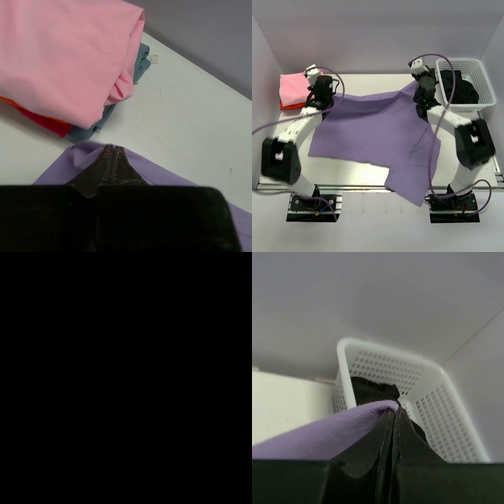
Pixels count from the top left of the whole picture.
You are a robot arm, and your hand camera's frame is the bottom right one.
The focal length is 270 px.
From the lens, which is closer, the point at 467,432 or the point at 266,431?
the point at 266,431

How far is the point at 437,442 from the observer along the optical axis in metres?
0.532

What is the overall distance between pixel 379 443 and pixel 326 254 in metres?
0.308

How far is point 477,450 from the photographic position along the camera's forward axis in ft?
1.537

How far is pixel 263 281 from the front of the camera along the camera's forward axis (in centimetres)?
35.1

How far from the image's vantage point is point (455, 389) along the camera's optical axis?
55.0 centimetres

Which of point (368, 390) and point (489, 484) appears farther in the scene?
point (368, 390)

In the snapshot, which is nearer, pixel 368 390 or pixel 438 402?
pixel 368 390

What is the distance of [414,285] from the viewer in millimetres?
403

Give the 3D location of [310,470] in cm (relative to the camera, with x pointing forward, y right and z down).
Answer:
(3.4, -0.8, 1.1)

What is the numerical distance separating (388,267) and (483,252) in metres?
0.143

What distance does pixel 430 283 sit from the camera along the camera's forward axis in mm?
406

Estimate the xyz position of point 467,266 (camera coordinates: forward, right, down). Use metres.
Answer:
(0.394, 0.135, -0.168)

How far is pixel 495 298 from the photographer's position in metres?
0.460

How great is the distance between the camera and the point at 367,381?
0.497 metres

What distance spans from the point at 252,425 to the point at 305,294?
0.641ft

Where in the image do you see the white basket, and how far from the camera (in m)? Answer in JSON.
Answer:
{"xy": [450, 416], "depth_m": 0.526}

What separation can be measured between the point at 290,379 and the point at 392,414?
0.372 metres
